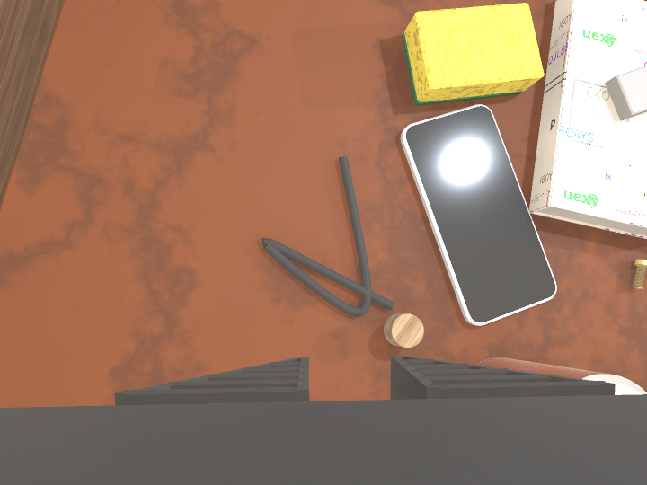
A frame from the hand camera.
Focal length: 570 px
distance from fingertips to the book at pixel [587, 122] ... 34 cm
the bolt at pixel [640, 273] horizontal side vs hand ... Right
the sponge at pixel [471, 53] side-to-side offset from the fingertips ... Right: 10 cm
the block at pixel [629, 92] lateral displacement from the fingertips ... Right: 21 cm
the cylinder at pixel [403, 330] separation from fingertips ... 23 cm
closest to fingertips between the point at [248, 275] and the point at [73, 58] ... The point at [248, 275]
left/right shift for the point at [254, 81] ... Left: 5 cm
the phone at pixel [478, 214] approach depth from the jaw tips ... 26 cm
